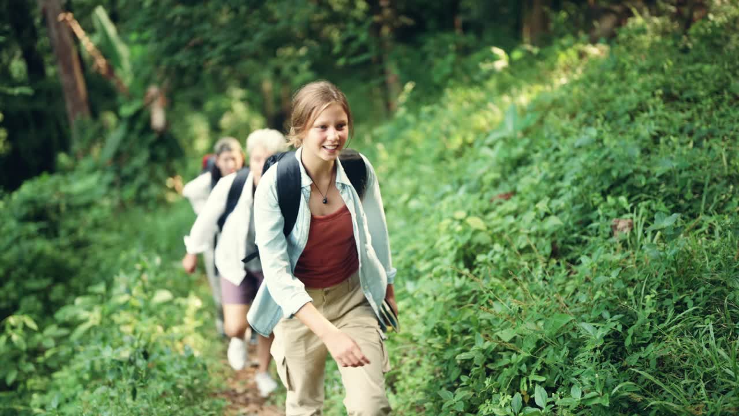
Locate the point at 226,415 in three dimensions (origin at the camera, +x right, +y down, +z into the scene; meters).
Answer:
(-1.19, 1.72, 4.88)

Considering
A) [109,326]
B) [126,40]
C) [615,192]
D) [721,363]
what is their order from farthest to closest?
[126,40] → [109,326] → [615,192] → [721,363]

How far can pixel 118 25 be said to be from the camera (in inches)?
549

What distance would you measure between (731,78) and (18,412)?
7.64 meters

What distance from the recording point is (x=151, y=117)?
13.8 metres

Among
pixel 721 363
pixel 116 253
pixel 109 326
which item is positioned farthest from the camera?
pixel 116 253

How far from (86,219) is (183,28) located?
147 inches

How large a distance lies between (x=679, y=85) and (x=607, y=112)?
74cm

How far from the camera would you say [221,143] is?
220 inches

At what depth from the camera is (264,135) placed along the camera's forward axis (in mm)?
4844

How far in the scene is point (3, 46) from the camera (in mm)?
12977

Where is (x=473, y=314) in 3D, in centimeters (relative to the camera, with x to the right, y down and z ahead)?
(71, 72, 401)

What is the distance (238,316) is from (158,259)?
194cm

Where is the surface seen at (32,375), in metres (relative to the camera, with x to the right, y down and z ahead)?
(-3.70, 1.83, 6.45)

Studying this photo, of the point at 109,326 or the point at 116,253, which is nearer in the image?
the point at 109,326

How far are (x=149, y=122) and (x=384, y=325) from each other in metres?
12.1

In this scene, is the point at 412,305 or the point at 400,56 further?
the point at 400,56

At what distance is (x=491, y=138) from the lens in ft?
21.8

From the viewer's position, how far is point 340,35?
36.4 ft

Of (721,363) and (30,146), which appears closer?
(721,363)

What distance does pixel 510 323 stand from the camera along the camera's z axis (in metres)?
3.71

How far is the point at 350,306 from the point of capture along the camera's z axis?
3217 mm

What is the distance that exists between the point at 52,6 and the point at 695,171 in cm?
1245
